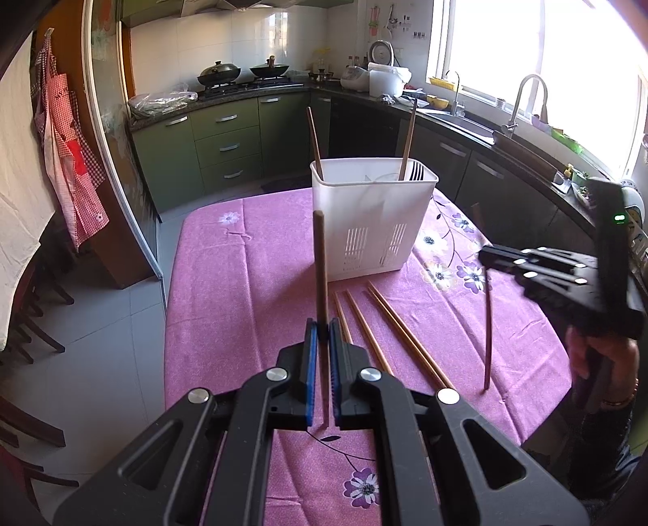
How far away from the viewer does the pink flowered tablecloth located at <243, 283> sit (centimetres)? Close to 34.9 centimetres.
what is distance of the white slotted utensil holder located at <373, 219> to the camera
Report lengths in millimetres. About 279 millimetres from the camera.
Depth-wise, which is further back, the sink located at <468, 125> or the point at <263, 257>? The more distant is the sink located at <468, 125>.
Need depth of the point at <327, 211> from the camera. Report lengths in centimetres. Roughly 26.1 centimetres.
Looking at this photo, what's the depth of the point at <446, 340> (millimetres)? Estimated at 292 millimetres.
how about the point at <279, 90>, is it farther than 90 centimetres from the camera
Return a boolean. True
